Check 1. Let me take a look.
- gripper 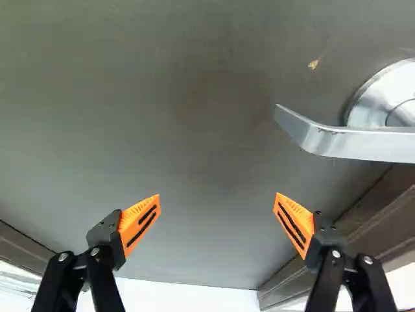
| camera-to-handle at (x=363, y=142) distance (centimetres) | 10 |
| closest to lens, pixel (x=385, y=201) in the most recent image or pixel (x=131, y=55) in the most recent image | pixel (x=131, y=55) in the most recent image |
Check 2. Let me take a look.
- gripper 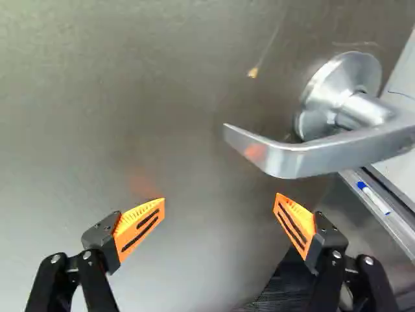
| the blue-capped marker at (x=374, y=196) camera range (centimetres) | 46 |
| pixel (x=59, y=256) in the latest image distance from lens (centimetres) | 10 |
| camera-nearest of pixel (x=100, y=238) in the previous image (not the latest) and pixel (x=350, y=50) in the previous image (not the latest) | pixel (x=100, y=238) in the previous image (not the latest) |
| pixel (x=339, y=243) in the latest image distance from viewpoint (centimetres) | 11 |
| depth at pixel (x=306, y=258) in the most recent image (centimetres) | 12 |
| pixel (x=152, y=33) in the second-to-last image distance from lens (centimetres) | 13 |
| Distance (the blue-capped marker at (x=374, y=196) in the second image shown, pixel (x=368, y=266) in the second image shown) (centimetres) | 54 |
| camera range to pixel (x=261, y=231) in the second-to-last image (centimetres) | 34 |
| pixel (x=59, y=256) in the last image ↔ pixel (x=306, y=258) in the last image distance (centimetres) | 18 |
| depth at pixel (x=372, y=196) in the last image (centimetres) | 46 |
